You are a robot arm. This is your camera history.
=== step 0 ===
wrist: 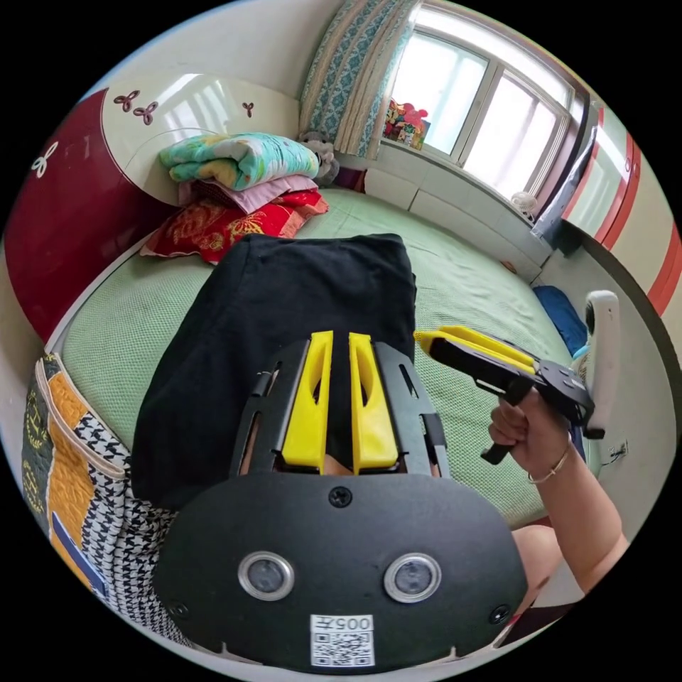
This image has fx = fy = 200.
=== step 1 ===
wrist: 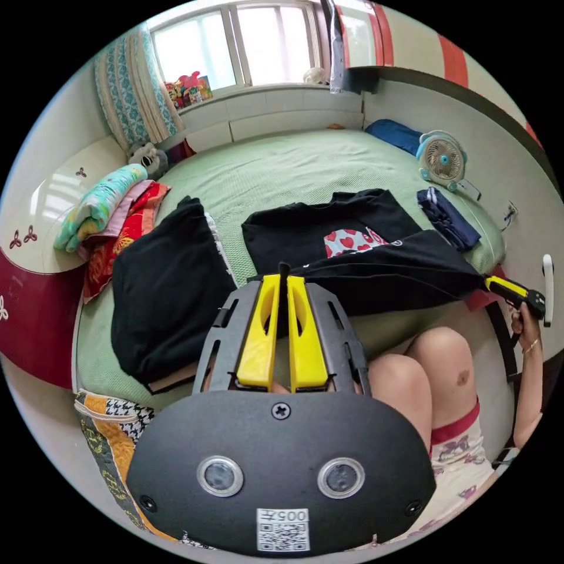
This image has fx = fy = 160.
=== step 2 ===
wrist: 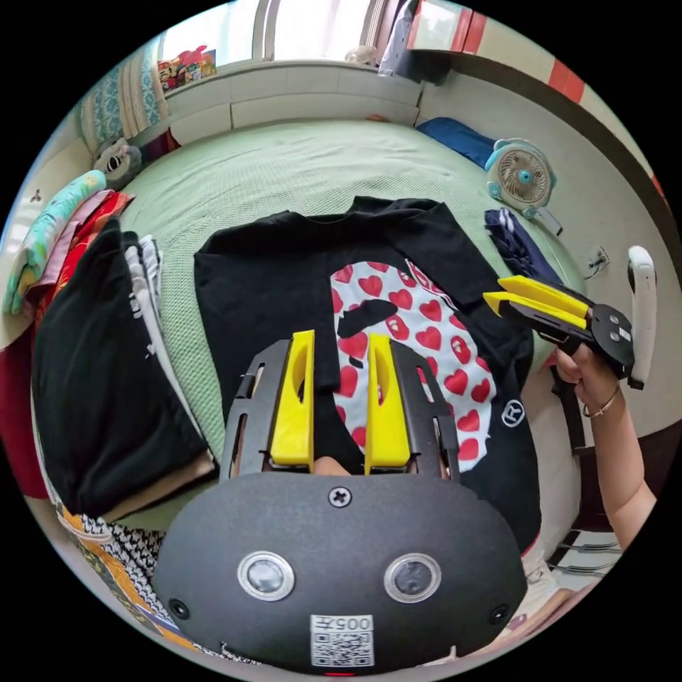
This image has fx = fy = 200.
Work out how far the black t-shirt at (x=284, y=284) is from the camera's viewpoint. approximately 360 mm
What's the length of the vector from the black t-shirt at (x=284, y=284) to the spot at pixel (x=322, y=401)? approximately 224 mm
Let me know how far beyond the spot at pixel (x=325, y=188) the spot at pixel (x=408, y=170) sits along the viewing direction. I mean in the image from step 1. approximately 105 mm
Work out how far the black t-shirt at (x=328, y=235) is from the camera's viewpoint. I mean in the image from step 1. approximately 556 mm
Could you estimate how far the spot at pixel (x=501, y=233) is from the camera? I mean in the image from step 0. approximately 1496 mm
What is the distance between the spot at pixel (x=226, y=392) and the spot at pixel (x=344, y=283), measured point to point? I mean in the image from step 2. approximately 286 mm
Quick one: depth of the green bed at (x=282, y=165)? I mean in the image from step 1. approximately 873 mm
